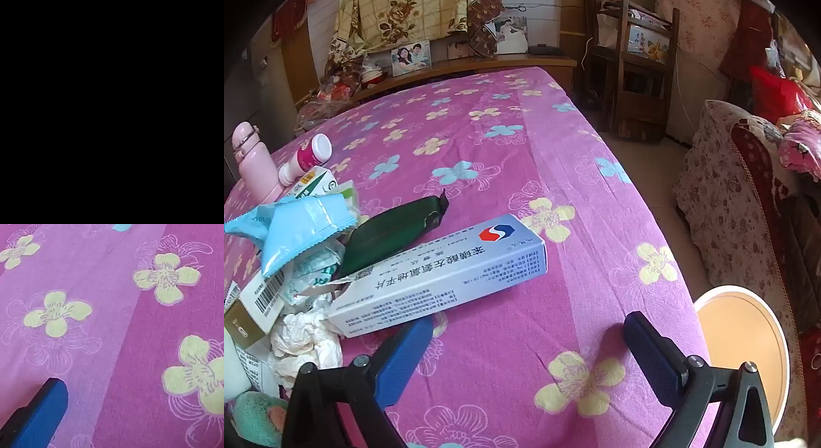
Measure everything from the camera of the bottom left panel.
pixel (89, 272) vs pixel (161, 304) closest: pixel (161, 304)
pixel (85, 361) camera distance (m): 0.131
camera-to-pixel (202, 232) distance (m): 0.164
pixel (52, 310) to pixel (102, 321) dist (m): 0.035
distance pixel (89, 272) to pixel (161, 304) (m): 0.055
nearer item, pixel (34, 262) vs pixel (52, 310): pixel (52, 310)
